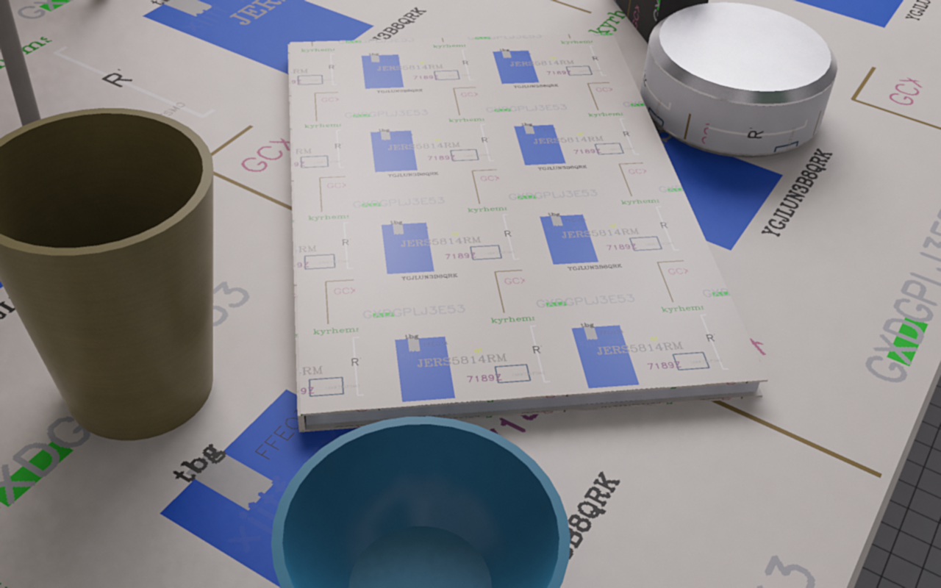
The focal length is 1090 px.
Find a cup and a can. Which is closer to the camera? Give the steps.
Cup: at (123, 294), depth ≈ 30.4 cm
Can: at (737, 79), depth ≈ 47.0 cm
Comparison: 30.4 < 47.0
Answer: cup
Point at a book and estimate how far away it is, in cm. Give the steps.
Location: (495, 237)
Opposite edges: (293, 237), (690, 207)
Size in the image = √((690 − 293)² + (237 − 207)²) = 398 px
Real size ≈ 16.1 cm
Distance from the camera = focal length × real size / size in the image = 1090 × 16.1 / 398 = 44.1 cm
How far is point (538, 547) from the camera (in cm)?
31.2
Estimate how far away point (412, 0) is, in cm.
58.0
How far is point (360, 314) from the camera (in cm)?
39.1
